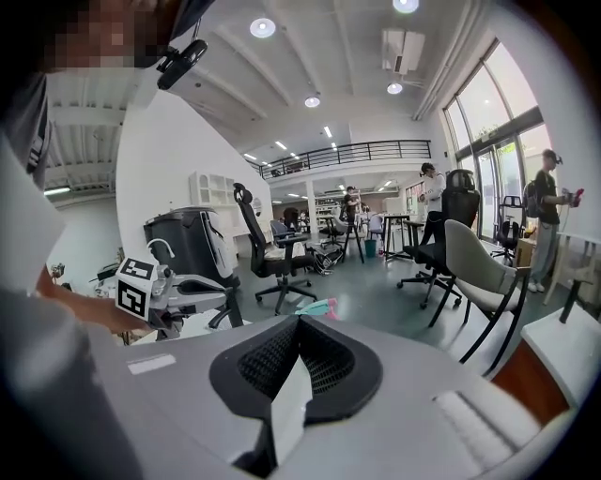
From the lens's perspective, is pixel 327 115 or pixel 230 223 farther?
pixel 327 115

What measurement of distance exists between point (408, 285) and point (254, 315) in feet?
5.312

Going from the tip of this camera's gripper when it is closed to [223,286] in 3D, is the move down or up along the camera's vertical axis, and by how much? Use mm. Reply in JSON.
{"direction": "down", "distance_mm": 406}

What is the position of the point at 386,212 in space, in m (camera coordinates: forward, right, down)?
(2.007, 1.328, -0.494)

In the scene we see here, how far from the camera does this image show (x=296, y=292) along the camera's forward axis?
1.367m

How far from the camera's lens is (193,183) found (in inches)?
80.23

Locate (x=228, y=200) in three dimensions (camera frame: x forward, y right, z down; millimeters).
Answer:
(2738, -1535, -924)

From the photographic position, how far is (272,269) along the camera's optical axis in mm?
1203

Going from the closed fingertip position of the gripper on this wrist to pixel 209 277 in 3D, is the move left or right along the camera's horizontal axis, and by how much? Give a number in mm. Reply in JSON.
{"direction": "left", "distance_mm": 886}

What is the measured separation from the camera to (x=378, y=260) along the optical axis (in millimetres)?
2158

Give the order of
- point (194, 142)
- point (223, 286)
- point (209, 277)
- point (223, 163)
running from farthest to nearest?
1. point (223, 163)
2. point (194, 142)
3. point (223, 286)
4. point (209, 277)

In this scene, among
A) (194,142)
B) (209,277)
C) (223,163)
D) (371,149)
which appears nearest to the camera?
(209,277)

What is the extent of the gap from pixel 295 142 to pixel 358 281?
7789mm

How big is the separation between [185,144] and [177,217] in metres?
2.068

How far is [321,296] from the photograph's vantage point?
4.562ft

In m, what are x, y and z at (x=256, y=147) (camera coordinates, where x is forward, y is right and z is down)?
(5.960, -2.166, -4.678)

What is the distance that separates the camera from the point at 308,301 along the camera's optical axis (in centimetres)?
135.3

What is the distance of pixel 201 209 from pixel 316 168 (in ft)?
16.635

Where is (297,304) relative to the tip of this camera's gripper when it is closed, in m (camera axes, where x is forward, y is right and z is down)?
(1.217, -0.035, 0.537)

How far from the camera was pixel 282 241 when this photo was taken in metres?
1.051

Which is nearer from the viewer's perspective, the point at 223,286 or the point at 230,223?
the point at 223,286

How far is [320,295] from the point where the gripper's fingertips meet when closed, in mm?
1406

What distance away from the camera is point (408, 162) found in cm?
397.1

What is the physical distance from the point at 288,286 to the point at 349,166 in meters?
5.138

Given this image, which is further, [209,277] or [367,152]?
[367,152]

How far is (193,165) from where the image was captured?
2.085 metres

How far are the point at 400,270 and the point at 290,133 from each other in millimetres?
6832
